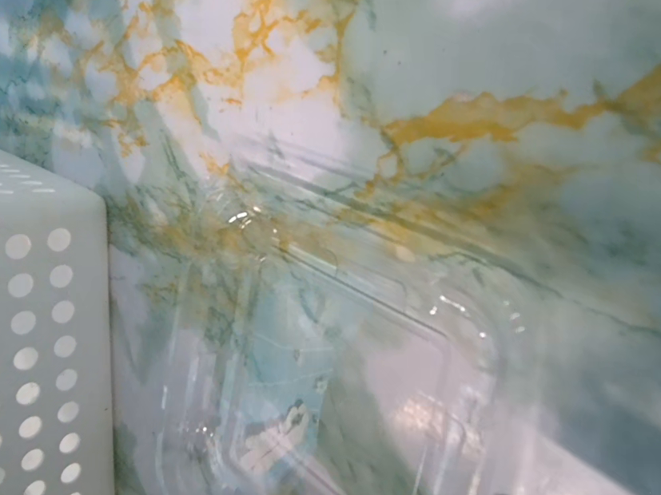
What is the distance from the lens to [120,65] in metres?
0.21

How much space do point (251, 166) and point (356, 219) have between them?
4.3 cm

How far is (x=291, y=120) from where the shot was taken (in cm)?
14.5

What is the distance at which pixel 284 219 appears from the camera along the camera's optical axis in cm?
15.3

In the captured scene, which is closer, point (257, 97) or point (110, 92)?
point (257, 97)

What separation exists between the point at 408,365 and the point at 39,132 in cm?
23.8

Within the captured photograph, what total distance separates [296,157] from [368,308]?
0.04 m

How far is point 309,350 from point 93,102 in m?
0.15

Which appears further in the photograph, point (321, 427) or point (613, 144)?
point (321, 427)

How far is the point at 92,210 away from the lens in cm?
22.0

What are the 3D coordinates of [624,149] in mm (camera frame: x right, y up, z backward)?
(50, 16, -93)

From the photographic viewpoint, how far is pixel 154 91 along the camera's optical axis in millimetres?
190

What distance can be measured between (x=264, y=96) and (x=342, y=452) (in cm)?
9.6

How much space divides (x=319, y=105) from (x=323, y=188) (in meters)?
0.02

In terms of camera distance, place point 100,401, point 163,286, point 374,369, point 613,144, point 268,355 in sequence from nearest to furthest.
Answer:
point 613,144 → point 374,369 → point 268,355 → point 163,286 → point 100,401

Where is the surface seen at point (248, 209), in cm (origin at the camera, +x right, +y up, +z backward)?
(-2.5, 1.1, -16.4)

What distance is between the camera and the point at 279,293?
0.523ft

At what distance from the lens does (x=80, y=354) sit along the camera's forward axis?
9.07 inches

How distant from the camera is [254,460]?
0.18 meters

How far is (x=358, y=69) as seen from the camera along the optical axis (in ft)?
0.42

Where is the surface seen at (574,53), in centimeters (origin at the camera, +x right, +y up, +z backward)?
(4.3, 3.2, -9.6)

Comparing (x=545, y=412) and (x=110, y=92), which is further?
(x=110, y=92)

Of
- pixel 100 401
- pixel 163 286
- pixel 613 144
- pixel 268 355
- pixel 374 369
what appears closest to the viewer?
pixel 613 144
